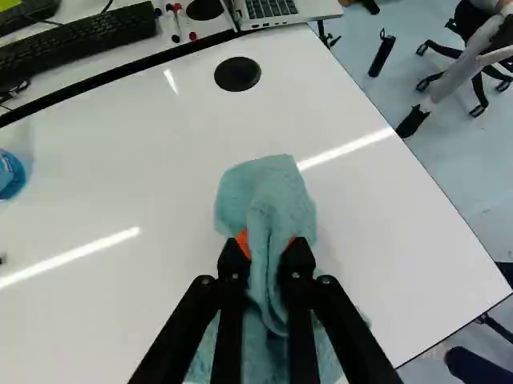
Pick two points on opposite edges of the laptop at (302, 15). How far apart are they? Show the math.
Actual size ≈ 23.2 cm
Opposite edges: (231, 15), (341, 15)
Apparent size = 341 - 231 = 110 px
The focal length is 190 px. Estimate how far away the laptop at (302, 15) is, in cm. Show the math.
Distance = focal length * actual size / apparent size = 190 * 23.2 / 110 = 40.1 cm
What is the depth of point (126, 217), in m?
0.283
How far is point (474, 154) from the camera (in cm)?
117.3
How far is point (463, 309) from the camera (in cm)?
23.2
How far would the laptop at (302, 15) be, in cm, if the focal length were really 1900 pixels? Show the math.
Distance = focal length * actual size / apparent size = 1900 * 23.2 / 110 = 400.7 cm
